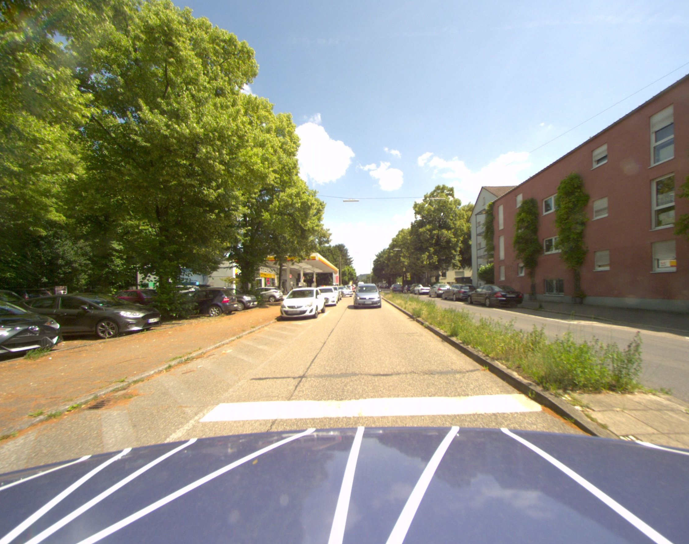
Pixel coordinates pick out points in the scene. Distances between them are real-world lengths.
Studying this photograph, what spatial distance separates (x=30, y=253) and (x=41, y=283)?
4.60 meters

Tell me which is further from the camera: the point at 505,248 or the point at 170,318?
the point at 505,248

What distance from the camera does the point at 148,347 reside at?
7967mm

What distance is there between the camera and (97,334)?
9.00m

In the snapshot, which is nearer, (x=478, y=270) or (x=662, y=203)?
(x=662, y=203)

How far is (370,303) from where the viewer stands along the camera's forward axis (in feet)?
57.3

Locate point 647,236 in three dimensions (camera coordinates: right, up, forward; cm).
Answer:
(1351, 159, 1171)

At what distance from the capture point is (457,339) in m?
6.74

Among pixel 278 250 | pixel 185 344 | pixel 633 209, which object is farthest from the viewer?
pixel 278 250

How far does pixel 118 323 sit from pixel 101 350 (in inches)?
60.7

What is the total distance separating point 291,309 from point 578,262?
1618 cm

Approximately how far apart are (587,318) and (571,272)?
6.16m

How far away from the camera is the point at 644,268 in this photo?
11.8m

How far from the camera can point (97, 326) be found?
9.06m

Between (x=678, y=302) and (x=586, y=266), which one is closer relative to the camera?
(x=678, y=302)

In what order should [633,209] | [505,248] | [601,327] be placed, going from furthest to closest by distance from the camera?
[505,248], [633,209], [601,327]

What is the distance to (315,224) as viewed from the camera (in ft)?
69.0

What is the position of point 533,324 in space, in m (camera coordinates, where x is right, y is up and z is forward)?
(7.29, -2.04, 10.19)

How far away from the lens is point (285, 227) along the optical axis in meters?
19.9

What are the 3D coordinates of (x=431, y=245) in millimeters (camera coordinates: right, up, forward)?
(12961, 3900, 40608)

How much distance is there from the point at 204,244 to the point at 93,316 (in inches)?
195

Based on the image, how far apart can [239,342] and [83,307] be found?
4.84 metres

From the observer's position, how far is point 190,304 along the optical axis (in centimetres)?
1305
